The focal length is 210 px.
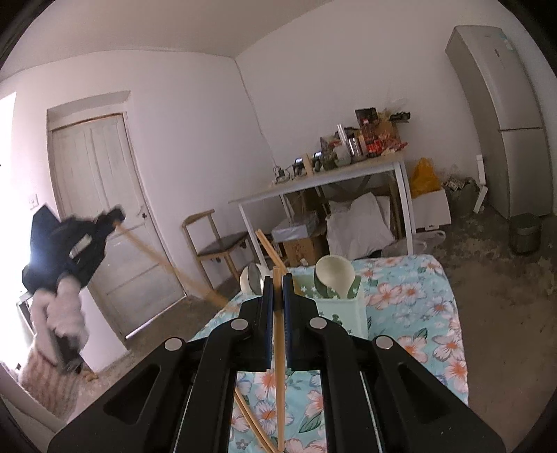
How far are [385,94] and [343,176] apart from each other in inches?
56.62

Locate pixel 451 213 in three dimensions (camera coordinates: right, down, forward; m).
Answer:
(1.551, -0.149, 1.413)

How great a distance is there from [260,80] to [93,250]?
9.683 feet

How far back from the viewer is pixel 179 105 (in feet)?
5.985

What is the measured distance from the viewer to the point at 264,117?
2.575 metres

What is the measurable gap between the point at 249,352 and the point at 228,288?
6.133 ft

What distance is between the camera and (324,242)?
1.672 metres

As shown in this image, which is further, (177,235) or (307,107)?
(307,107)

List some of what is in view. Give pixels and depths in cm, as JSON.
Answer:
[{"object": "cream ladle", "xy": [336, 275], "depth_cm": 29.2}]

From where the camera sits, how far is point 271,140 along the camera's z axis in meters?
2.658

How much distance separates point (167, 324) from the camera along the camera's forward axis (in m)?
1.493

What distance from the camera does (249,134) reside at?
252.8cm

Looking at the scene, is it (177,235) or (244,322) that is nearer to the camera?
(244,322)

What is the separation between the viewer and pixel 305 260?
1602mm

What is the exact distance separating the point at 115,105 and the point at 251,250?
7.151 feet

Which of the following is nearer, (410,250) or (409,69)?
(410,250)

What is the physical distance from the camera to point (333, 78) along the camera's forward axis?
1.855 meters

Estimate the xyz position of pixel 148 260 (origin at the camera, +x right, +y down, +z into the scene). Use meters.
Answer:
(-1.161, 0.271, 1.689)
